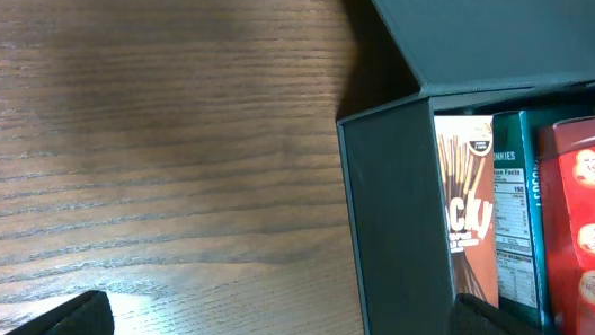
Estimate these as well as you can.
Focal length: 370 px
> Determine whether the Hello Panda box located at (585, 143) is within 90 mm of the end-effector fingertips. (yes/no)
No
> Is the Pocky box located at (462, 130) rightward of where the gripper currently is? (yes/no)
Yes
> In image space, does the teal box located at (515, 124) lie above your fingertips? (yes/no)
Yes
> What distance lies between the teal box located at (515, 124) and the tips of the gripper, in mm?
228 mm
